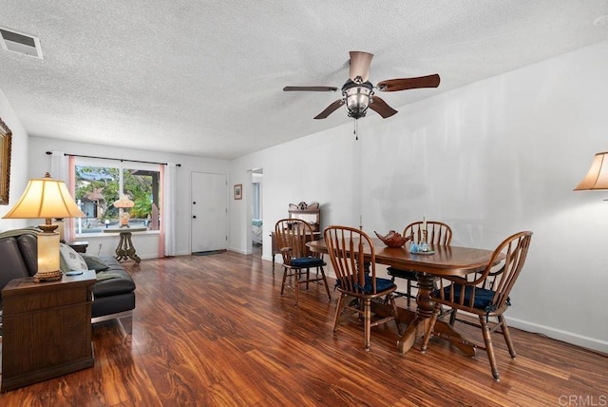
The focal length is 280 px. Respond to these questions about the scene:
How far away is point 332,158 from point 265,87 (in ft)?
6.10

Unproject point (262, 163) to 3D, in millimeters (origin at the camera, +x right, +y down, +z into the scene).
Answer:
(-931, -910, 6199)

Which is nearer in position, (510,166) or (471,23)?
(471,23)

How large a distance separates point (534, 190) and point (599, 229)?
1.73ft

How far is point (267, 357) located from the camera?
2.09 metres

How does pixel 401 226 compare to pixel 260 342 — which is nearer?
pixel 260 342

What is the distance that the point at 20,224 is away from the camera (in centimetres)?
403

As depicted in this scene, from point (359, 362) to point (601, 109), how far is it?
109 inches

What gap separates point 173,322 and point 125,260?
12.1 feet

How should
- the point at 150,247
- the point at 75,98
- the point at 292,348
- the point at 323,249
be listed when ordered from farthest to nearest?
the point at 150,247
the point at 75,98
the point at 323,249
the point at 292,348

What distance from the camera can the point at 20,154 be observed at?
419cm

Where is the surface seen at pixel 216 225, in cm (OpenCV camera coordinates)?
(-229, 58, 718)

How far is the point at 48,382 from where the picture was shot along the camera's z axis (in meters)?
1.78

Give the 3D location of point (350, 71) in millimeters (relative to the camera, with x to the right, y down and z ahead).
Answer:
(401, -1145, 2395)

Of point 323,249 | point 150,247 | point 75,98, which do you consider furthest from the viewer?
point 150,247

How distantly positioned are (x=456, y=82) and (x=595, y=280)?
2.15m

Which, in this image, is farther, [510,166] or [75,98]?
[75,98]

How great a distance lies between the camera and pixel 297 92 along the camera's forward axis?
3.12m

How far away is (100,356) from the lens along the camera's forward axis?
2.11 meters

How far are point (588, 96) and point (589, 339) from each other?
78.6 inches

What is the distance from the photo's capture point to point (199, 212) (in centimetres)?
692

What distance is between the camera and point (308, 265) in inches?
129

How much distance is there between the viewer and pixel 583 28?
2.04m
